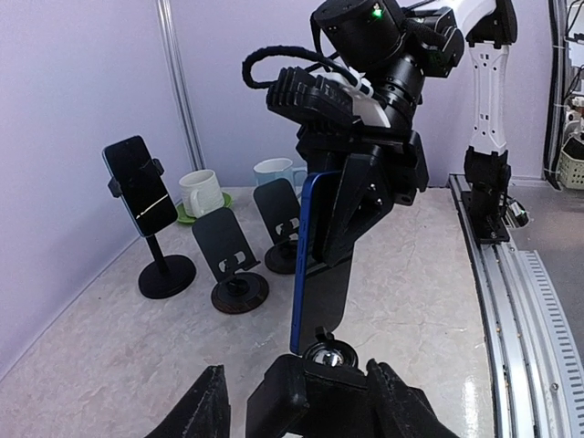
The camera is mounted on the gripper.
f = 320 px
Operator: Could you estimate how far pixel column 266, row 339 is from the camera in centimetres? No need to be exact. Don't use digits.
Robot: forty-one centimetres
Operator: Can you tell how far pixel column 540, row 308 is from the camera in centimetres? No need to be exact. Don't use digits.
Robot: thirty-six centimetres
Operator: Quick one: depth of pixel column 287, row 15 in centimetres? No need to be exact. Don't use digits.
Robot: sixty-nine centimetres
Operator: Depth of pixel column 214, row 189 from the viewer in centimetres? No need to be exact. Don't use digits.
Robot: seventy-four centimetres
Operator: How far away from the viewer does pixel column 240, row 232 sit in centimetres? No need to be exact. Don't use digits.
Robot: forty-seven centimetres
